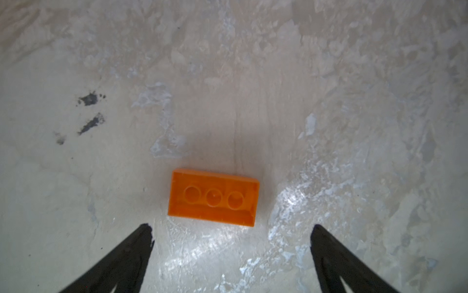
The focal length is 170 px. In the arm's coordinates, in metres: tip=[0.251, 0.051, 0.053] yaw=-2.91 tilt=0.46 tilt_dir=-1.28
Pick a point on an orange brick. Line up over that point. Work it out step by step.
Orange brick: at (212, 196)
Spot straight below the gripper: (230, 217)
Gap right in the image ≈ -0.013 m
Gap up in the image ≈ 0.014 m
Image right, in the arm's axes = (cos(yaw), sin(yaw)) = (cos(-2.91), sin(-2.91)) = (-0.973, -0.230)
Image up, in the arm's axes = (-sin(yaw), cos(yaw)) = (0.230, -0.973)
Move = gap right × image right + gap up × image up = -0.013 × (-0.973, -0.230) + 0.014 × (0.230, -0.973) = (0.016, -0.011) m
New position = tip + move = (0.251, 0.051) + (0.016, -0.011) = (0.267, 0.040) m
Distance to move = √(0.016² + (-0.011)²) = 0.019 m
Lined up to begin with (within 0.02 m)? 0.019 < 0.02, so yes
